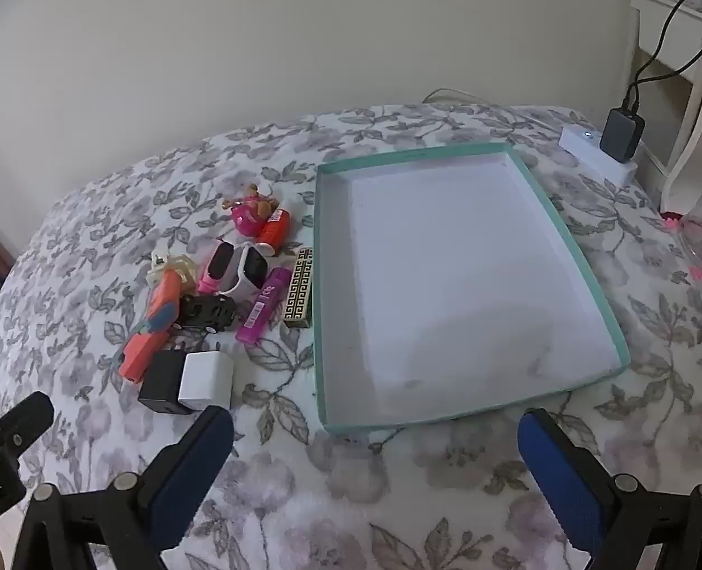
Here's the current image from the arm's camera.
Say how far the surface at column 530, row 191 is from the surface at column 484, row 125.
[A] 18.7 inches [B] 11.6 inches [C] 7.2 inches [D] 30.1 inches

C

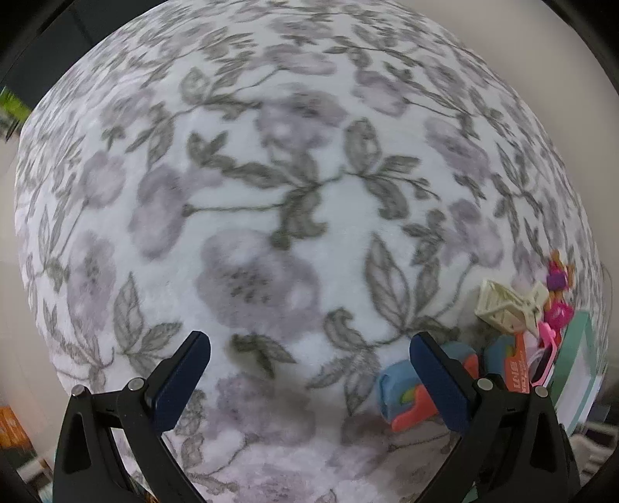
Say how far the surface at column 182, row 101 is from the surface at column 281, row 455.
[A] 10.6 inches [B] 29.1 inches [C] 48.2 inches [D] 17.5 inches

A

